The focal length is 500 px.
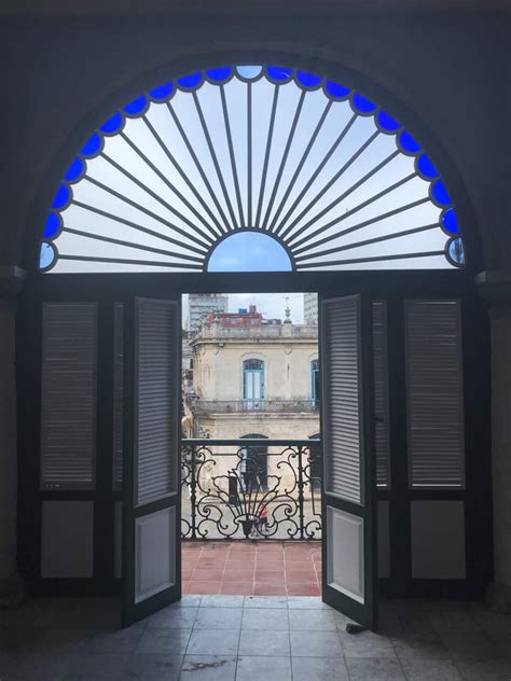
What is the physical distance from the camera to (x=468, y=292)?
3627 millimetres

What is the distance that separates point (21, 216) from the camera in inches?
141

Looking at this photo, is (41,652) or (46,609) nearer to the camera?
(41,652)

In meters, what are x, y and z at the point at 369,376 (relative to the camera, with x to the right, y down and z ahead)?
(0.72, 0.23, 3.18)

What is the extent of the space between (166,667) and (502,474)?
8.00 ft

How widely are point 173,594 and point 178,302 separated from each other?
2.05 metres

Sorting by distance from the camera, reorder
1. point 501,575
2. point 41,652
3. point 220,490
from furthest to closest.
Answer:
point 220,490, point 501,575, point 41,652

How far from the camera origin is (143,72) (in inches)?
144

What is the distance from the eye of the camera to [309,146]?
378cm

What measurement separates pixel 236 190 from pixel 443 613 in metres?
3.28

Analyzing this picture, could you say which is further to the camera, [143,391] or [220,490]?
[220,490]

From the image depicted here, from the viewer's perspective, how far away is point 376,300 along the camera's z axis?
3662 millimetres

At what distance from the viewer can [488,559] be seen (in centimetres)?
351

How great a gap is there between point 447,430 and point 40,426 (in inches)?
116

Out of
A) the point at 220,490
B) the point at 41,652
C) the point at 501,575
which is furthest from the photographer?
the point at 220,490

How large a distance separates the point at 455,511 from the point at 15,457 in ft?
10.3

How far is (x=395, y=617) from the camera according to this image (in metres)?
3.27

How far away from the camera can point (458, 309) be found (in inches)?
143

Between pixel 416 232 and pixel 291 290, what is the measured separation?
102cm

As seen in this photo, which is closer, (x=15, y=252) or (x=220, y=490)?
(x=15, y=252)

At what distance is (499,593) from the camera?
3346 millimetres

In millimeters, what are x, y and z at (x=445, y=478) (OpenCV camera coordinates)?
(1349, 982, 3562)

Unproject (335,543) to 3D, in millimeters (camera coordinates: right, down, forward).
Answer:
(551, 1394, 3445)
